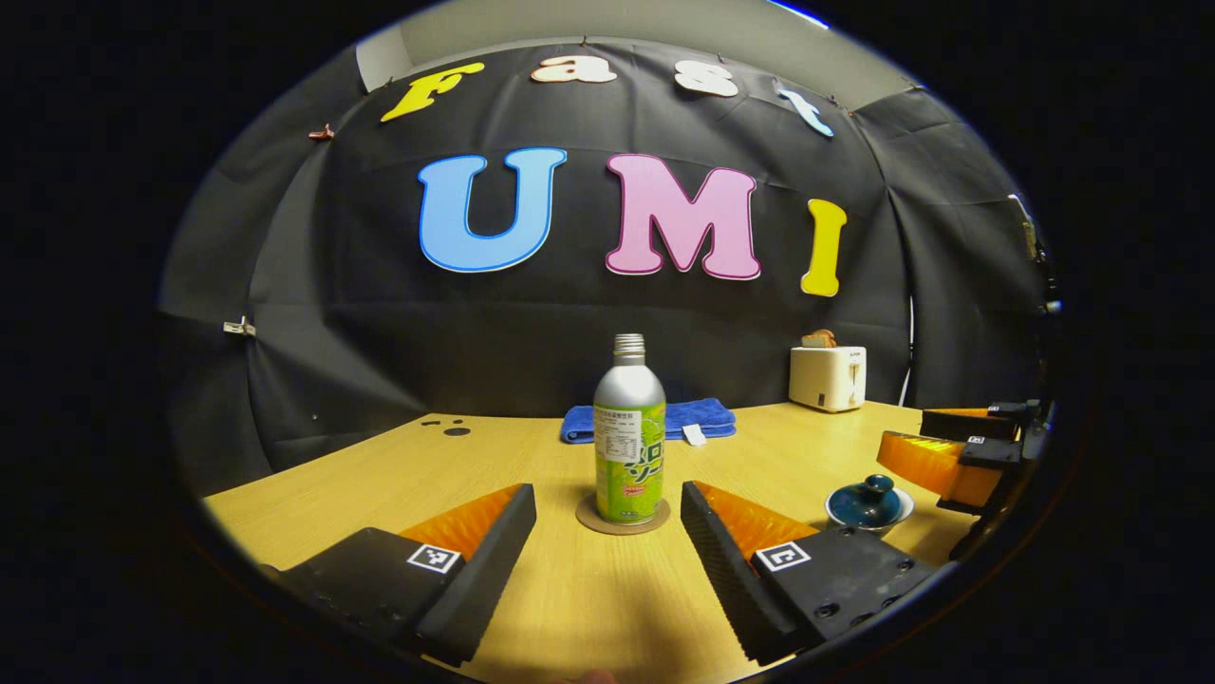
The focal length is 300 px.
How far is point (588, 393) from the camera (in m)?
0.65
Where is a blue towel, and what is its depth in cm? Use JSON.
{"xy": [702, 411], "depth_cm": 60.0}
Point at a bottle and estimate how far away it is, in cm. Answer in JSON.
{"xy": [630, 397], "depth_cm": 24.0}
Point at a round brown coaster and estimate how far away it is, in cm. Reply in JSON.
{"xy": [588, 514], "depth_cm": 27.0}
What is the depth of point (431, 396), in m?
0.64
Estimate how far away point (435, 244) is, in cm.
56.0
